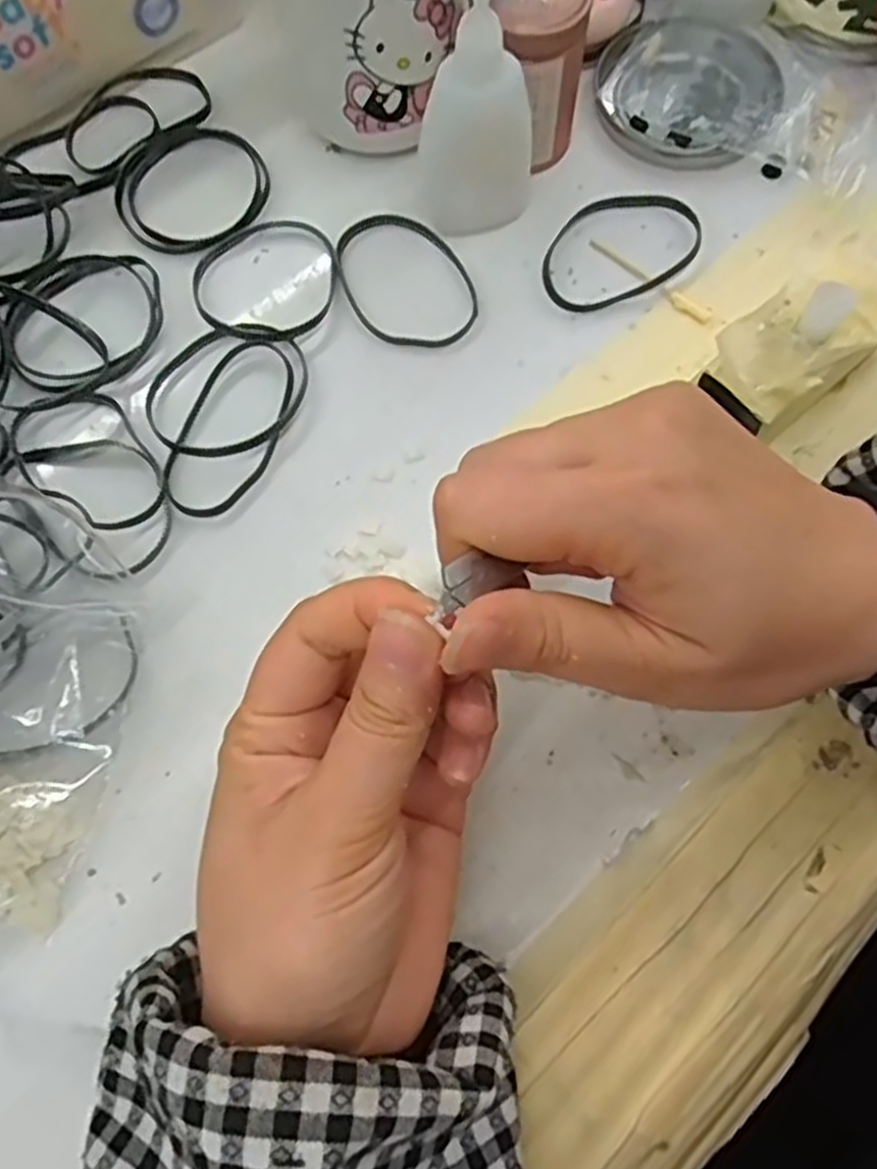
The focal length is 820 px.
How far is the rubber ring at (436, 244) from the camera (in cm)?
33.1
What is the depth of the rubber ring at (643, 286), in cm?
33.5
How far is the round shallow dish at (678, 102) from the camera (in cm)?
35.7
